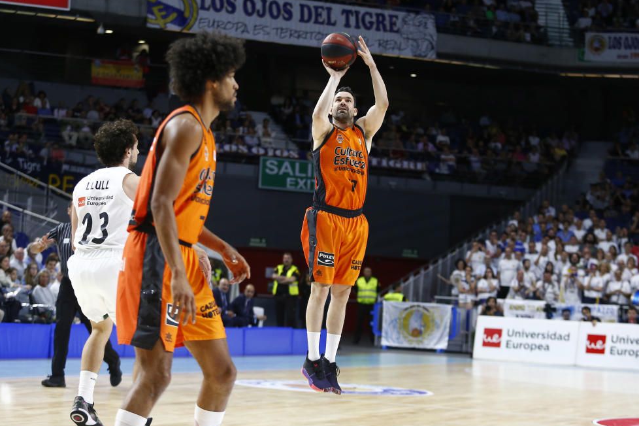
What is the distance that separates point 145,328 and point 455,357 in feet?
51.6

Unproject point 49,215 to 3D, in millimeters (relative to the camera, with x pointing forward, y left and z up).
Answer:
(18329, 5618, -48)

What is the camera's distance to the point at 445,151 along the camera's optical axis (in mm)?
26756

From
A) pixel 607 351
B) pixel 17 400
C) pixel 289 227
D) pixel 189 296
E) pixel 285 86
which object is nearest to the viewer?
pixel 189 296

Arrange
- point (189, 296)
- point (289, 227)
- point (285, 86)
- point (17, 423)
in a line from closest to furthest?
point (189, 296), point (17, 423), point (289, 227), point (285, 86)

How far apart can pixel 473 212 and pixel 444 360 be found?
9787mm

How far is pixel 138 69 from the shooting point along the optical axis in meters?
26.8

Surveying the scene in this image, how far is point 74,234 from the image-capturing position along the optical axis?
656cm

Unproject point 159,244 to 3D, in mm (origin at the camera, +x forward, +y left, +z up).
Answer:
(4381, 798, -154)

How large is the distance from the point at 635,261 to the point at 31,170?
14.2 metres

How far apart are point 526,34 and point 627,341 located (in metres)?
12.9

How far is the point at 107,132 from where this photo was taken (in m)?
6.20

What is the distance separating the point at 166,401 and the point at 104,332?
253 centimetres

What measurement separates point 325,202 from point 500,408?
3.45 m

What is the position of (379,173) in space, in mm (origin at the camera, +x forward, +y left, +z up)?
(25981, -1784, 1166)

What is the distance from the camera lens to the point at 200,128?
4.35 meters

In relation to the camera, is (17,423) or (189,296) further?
(17,423)

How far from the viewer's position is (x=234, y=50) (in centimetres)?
457

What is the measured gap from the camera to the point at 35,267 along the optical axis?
15.0 meters

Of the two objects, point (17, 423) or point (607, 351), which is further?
point (607, 351)

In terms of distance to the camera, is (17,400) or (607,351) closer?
(17,400)

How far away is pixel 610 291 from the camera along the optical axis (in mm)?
19651

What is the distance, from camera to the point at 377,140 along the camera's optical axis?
89.0 ft
